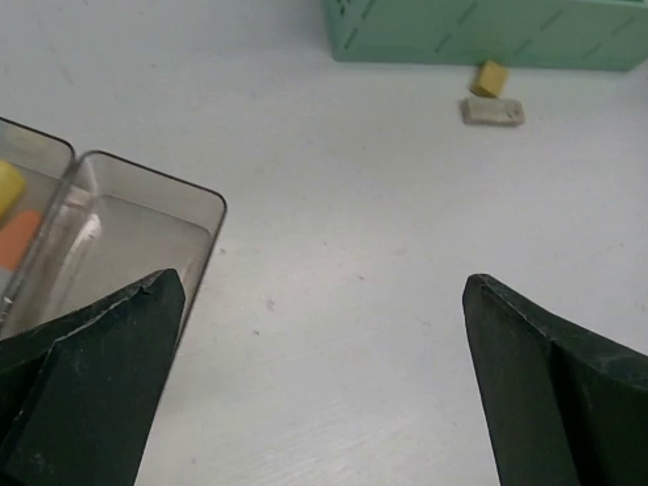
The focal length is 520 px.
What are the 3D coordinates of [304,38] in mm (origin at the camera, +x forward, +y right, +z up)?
(396, -15, 158)

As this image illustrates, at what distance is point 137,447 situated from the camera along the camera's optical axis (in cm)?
12.4

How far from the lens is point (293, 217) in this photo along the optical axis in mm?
353

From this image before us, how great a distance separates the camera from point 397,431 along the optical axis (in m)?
0.34

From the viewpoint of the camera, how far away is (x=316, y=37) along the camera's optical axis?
1.313 feet

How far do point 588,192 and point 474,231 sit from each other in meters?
0.13

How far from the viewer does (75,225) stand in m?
0.31

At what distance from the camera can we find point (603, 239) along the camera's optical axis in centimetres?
43.5

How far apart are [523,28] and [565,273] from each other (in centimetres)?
20.0

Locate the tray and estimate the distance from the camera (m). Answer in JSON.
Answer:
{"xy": [138, 215], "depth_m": 0.322}

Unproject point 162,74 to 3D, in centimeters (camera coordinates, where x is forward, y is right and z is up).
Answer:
(35.2, -11.0, 11.5)

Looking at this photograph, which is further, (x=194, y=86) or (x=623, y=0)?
(x=623, y=0)

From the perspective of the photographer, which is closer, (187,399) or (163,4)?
(187,399)

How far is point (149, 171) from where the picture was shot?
10.68 inches

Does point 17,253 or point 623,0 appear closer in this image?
point 17,253

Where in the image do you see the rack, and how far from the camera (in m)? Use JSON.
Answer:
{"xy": [509, 25], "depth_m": 0.393}

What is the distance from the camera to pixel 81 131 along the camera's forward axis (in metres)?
0.33

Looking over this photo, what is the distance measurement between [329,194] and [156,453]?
0.20 meters

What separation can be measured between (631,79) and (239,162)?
0.42 meters
